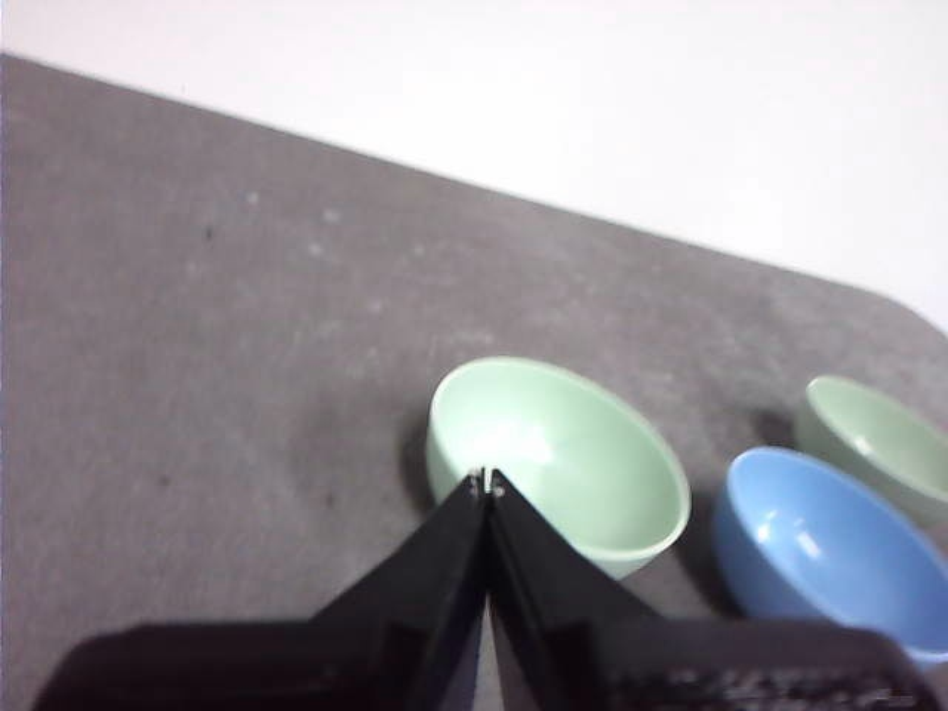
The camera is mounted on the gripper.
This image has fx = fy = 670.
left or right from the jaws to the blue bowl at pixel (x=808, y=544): Right.
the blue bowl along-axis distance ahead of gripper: 24 cm.
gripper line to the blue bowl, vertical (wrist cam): Down: 18 cm.
